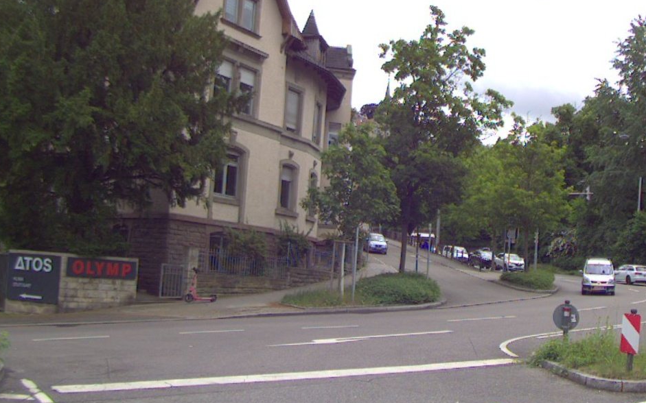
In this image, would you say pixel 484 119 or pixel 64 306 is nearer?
pixel 64 306

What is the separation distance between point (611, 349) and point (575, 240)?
68975 mm

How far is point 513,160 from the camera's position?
39.3 metres

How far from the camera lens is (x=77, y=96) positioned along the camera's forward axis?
64.5ft

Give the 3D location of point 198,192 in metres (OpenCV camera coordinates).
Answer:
(-4.52, -0.27, 25.25)

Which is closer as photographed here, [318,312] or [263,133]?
[318,312]

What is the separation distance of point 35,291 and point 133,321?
772cm

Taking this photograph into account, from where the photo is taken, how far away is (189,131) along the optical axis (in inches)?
916

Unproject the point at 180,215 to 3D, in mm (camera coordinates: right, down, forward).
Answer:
(-5632, 564, 27640)

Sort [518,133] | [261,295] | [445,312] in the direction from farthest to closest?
[518,133] > [261,295] > [445,312]

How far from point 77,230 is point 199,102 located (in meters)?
5.90

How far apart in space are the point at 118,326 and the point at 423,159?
16.3 m

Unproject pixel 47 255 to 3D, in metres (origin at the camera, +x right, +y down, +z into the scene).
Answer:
(-9.07, 1.78, 23.13)

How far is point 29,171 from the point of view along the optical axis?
26.2 m

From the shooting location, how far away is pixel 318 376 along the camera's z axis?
29.1ft

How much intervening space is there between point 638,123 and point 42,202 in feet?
188

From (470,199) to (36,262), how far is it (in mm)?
34201

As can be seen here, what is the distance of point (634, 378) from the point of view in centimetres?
806

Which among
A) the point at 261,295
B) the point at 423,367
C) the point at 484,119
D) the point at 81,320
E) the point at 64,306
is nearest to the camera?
the point at 423,367

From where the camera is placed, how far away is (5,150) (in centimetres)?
2163

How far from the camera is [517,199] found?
125 ft

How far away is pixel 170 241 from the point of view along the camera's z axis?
27125 mm

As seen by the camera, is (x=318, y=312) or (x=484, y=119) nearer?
(x=318, y=312)
